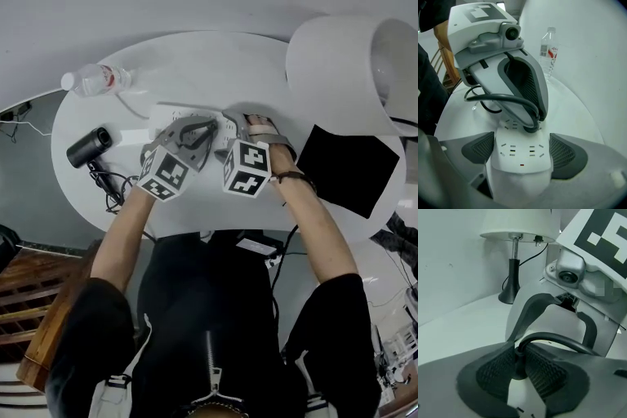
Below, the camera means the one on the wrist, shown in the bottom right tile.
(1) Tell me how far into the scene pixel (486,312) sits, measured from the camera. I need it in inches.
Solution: 10.4
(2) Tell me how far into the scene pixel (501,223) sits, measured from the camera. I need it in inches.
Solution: 6.1
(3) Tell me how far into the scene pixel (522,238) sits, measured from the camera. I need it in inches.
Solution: 9.7
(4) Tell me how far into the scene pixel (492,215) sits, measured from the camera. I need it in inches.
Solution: 6.1
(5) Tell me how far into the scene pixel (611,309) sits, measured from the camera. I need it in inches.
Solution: 3.1
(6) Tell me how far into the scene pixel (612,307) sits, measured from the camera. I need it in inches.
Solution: 3.1
